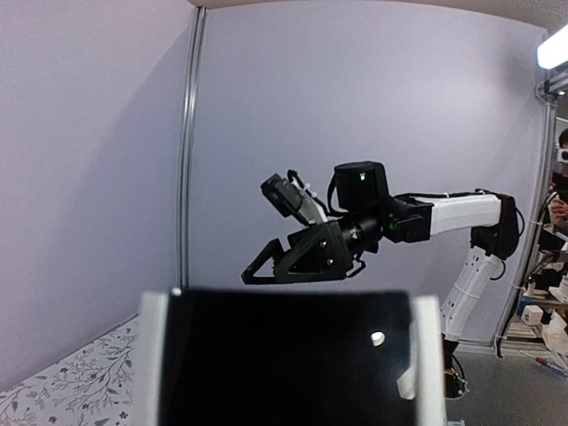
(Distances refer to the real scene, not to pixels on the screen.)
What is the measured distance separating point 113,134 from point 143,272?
15.77 inches

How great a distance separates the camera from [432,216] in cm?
42.2

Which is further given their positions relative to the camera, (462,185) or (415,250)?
(415,250)

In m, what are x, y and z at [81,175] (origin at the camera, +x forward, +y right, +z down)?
(0.564, -0.439, -0.074)

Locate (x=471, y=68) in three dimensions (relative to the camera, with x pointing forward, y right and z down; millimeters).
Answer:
(615, 489, -360)

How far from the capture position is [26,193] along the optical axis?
17.15 inches

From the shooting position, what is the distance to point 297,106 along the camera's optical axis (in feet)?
2.572

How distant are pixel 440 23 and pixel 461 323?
0.727 m

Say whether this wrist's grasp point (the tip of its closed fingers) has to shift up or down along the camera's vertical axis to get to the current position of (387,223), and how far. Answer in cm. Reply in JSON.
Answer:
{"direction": "up", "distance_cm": 3.1}

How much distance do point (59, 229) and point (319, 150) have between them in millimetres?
657

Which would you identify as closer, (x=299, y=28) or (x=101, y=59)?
(x=101, y=59)

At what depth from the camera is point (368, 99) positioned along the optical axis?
0.720m

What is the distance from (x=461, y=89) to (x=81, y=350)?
112.7cm

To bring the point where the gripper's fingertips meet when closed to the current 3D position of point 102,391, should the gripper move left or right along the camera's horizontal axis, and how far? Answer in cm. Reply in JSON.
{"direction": "left", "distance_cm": 35.7}

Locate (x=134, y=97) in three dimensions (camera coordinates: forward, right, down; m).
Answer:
(0.671, -0.372, -0.283)

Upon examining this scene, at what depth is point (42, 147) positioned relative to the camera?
456 millimetres

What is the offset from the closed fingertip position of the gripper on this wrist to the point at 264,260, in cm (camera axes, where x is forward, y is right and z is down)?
(31.0, -2.4, 1.7)

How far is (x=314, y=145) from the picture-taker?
2.577 ft

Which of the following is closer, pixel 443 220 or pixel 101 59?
pixel 443 220

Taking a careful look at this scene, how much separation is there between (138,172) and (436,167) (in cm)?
77.1

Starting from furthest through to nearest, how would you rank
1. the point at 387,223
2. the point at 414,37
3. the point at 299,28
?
the point at 299,28 → the point at 414,37 → the point at 387,223

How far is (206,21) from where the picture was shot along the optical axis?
83.1 cm

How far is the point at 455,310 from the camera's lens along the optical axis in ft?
1.634

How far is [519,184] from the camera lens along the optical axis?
61.7 cm

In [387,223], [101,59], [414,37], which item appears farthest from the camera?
[414,37]

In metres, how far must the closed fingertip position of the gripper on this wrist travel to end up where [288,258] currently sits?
0.229

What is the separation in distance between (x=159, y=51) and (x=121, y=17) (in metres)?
0.169
